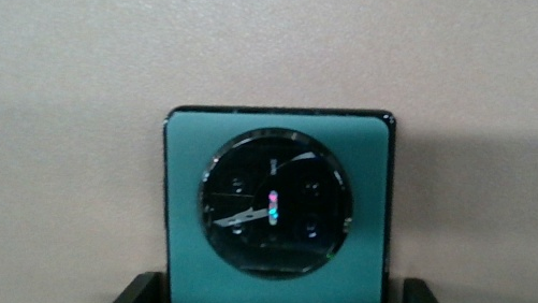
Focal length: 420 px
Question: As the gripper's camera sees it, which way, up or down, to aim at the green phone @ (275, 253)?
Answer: up

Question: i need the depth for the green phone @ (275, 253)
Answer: about 12.6cm

